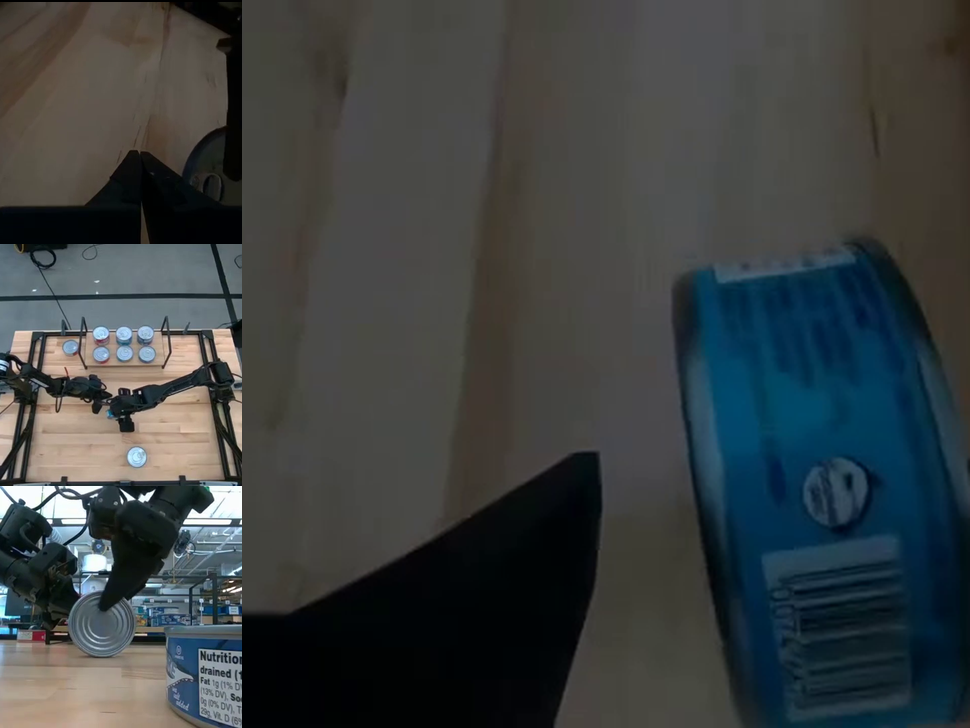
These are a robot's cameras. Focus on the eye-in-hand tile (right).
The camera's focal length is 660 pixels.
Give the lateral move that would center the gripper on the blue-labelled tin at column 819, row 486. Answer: Right: 3 mm.
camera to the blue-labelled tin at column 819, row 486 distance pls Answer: 76 mm.
